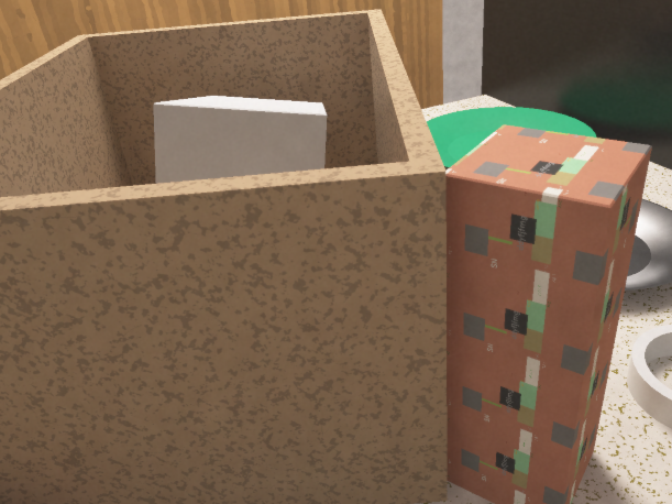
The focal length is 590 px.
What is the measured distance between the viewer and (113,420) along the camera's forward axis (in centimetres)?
32.2

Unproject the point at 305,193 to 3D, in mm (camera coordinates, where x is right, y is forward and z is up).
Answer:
(-13, 254, 25)

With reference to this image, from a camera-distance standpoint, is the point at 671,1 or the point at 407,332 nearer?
the point at 407,332

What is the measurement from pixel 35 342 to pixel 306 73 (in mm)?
404

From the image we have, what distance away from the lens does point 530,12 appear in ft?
2.881

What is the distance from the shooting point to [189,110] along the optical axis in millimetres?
358

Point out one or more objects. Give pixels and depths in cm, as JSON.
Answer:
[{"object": "box", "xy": [237, 138], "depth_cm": 36.3}]

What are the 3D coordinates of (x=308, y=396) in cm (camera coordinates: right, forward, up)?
(-1.4, 31.5, -7.7)

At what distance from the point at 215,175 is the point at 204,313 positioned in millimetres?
113

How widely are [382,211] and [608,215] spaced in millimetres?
92

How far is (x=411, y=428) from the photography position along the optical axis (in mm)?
328

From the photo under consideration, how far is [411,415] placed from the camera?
32.3 cm

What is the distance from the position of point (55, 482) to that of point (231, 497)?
0.326 feet

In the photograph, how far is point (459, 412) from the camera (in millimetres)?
337

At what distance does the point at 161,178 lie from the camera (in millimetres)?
368

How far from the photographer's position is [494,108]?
0.912 meters
